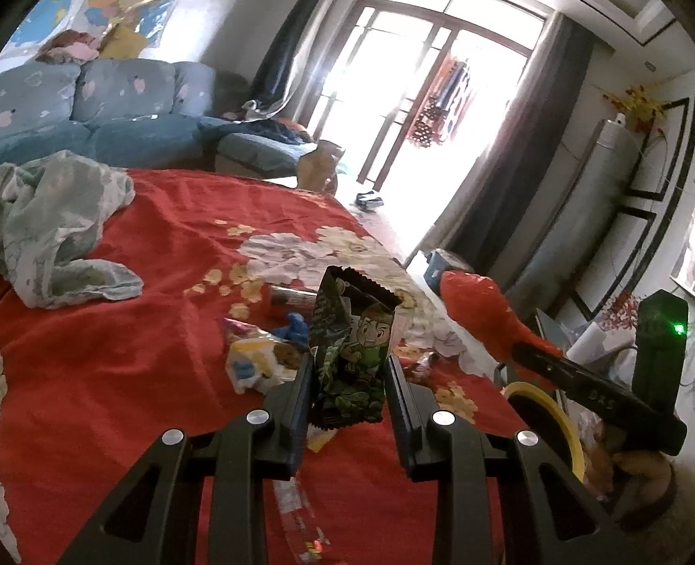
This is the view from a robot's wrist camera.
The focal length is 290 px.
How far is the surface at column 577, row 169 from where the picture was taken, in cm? ~137.9 cm.
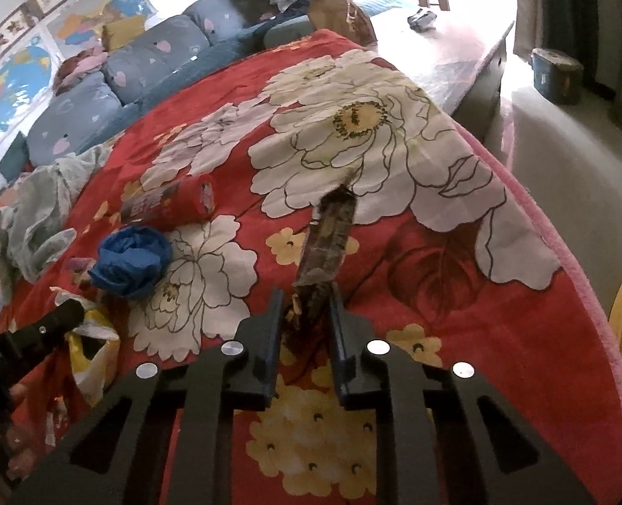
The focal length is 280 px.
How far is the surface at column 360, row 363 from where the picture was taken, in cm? ~7.9 cm.
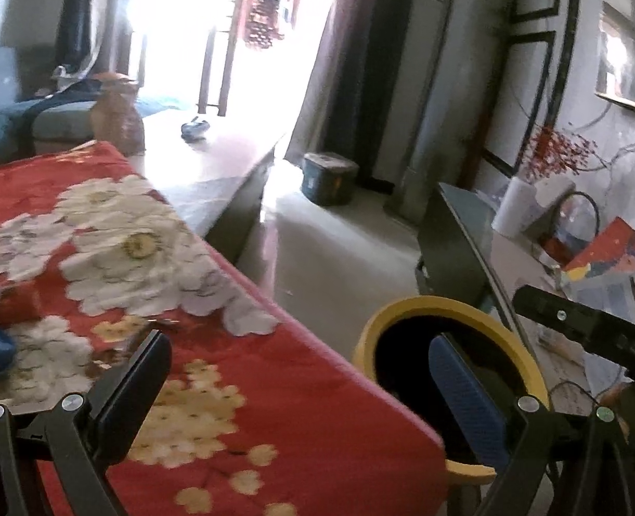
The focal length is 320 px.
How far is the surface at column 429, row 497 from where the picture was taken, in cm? ~15.7 cm.
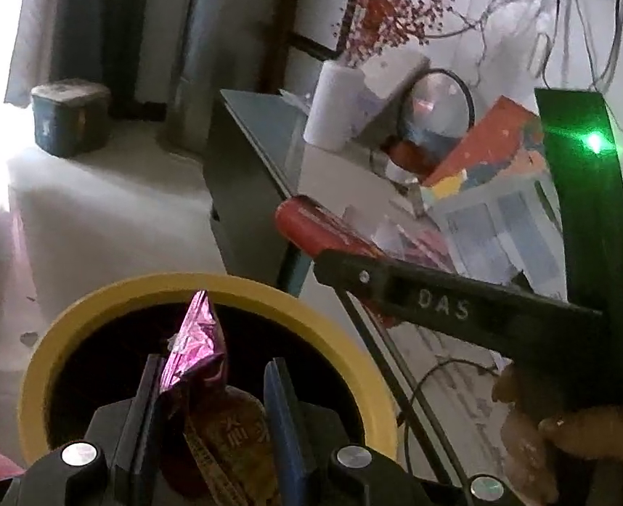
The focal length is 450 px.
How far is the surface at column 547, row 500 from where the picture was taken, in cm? ~14.6 cm.
